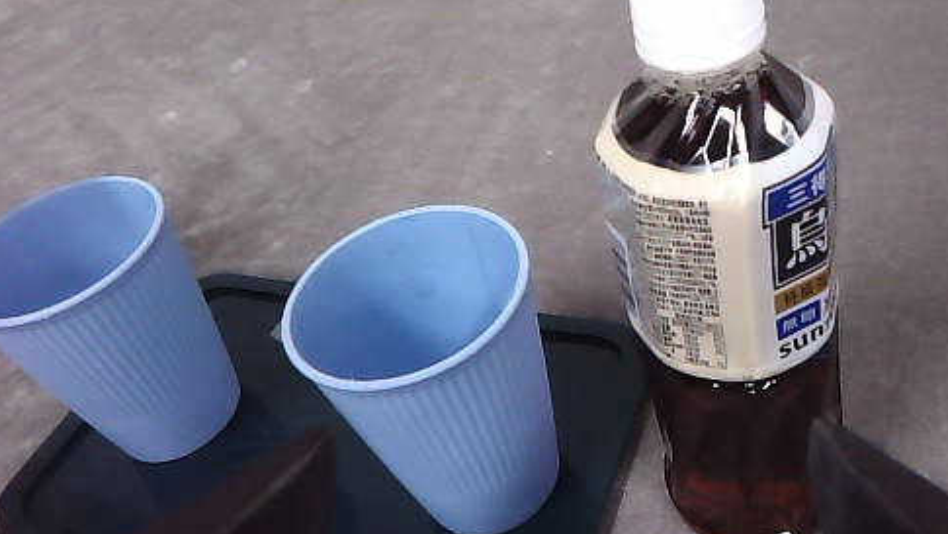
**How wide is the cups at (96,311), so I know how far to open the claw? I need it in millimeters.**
75 mm.

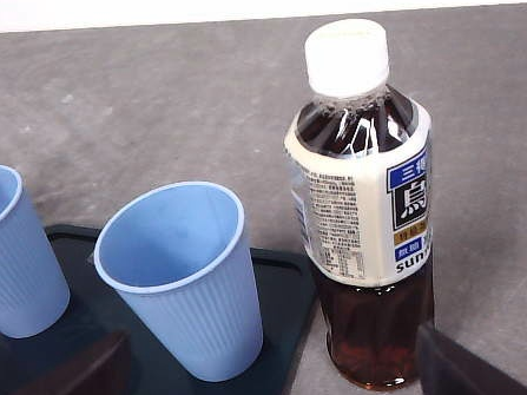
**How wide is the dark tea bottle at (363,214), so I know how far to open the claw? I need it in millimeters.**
56 mm.

